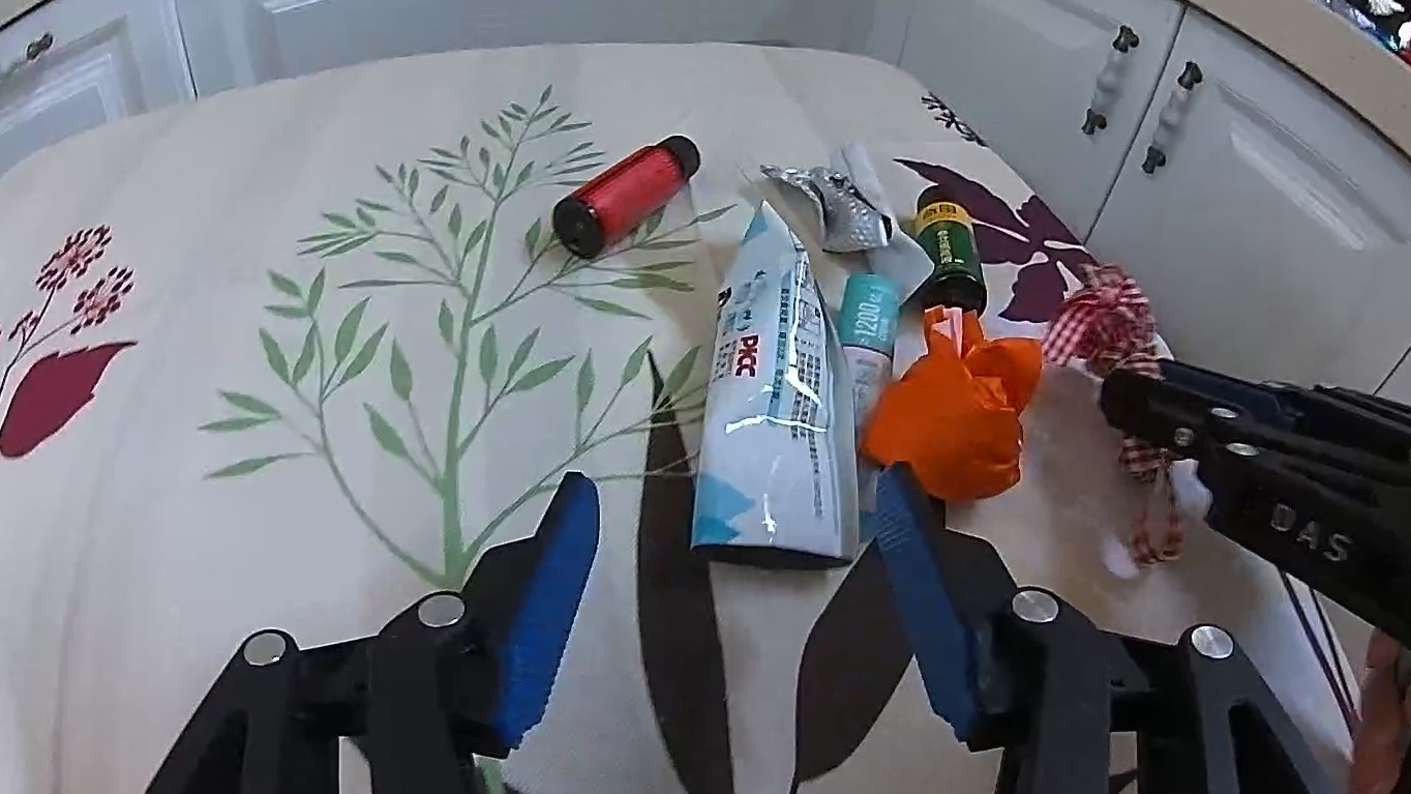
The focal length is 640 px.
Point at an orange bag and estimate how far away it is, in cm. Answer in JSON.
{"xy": [954, 410], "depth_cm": 14.9}
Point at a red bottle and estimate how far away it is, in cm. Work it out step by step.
Position in the image: (623, 197)
Endpoints: (610, 167), (646, 222)
Apparent size = sqrt((646 - 610)^2 + (222 - 167)^2) = 66 px
Actual size ≈ 2.4 cm
Depth = focal length * actual size / apparent size = 640 * 2.4 / 66 = 23.3 cm
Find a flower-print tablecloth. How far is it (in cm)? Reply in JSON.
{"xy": [209, 275], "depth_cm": 18.8}
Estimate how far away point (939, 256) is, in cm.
21.1
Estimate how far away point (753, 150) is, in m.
0.292
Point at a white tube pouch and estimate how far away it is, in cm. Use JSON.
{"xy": [780, 399], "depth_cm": 15.4}
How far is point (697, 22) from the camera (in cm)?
65.8
